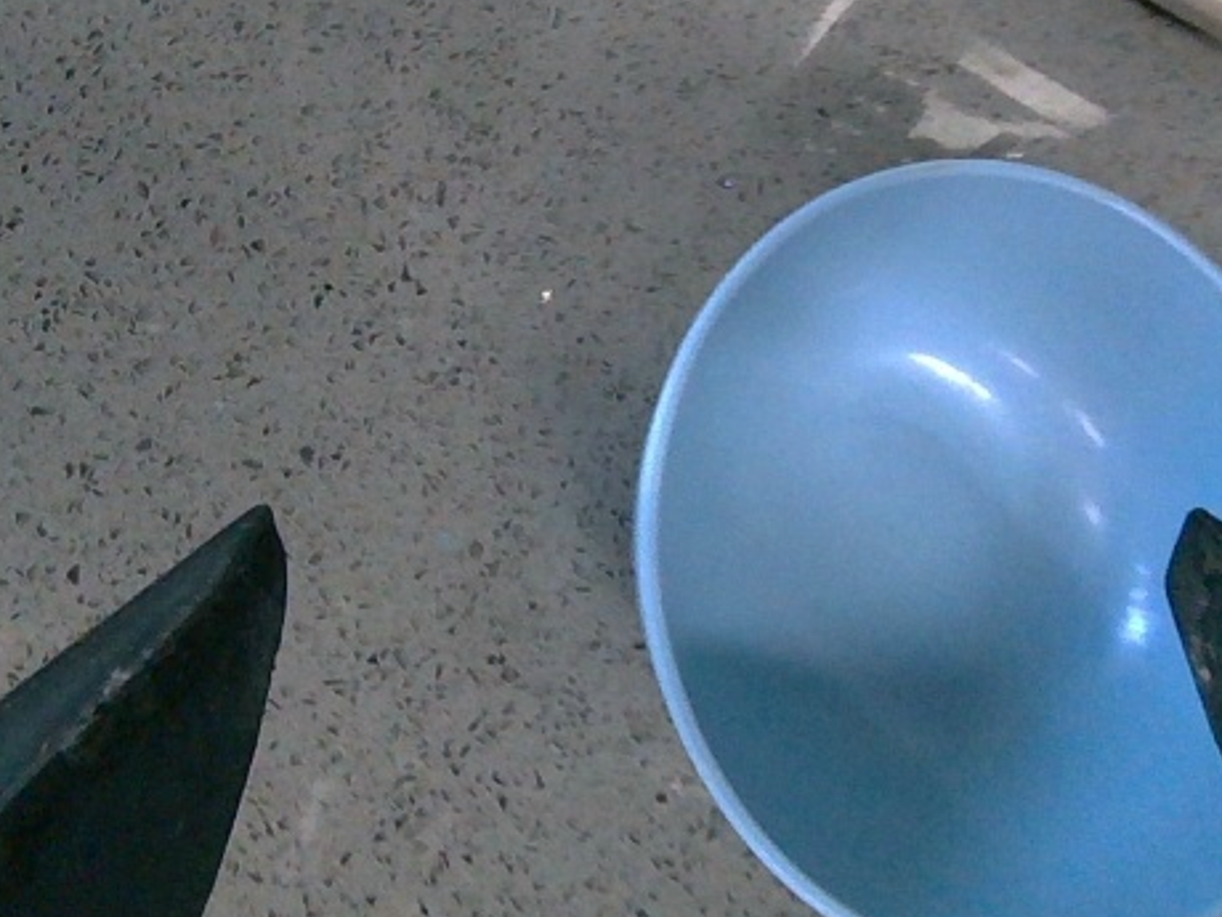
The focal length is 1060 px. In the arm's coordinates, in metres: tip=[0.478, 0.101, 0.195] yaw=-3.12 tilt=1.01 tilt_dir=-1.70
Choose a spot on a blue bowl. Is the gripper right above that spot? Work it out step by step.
Blue bowl: at (994, 546)
Spot straight below the gripper: (497, 703)
Offset right in the image ~ 0.105 m
Offset up in the image ~ 0.037 m
Image right, in the arm's axes = (cos(yaw), sin(yaw)) = (cos(-3.12), sin(-3.12)) = (-1.000, -0.022)
Image up, in the arm's axes = (-sin(yaw), cos(yaw)) = (0.022, -1.000)
Move = offset right * image right + offset up * image up = 0.105 * (-1.000, -0.022) + 0.037 * (0.022, -1.000) = (-0.104, -0.039) m
Target = tip + move = (0.478, 0.101) + (-0.104, -0.039) = (0.374, 0.062) m
Length of the move = sqrt((-0.104)**2 + (-0.039)**2) = 0.111 m
Lined up (within 0.02 m)? 0.111 >= 0.02, so no
